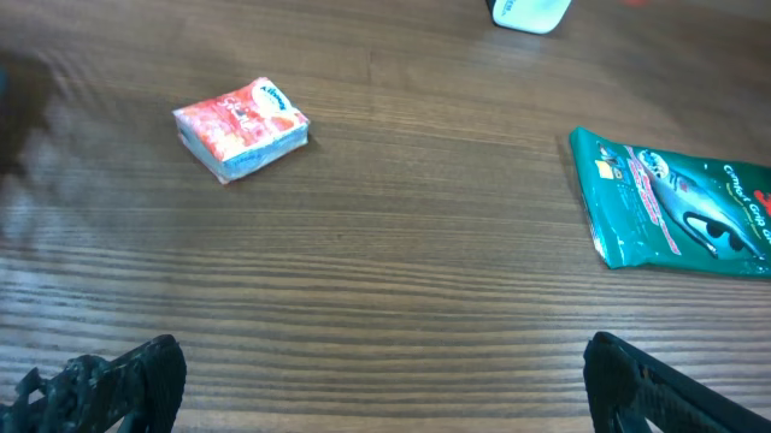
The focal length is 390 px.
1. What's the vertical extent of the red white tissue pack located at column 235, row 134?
3.0 cm.
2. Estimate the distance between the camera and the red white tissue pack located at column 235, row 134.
24.7 cm.
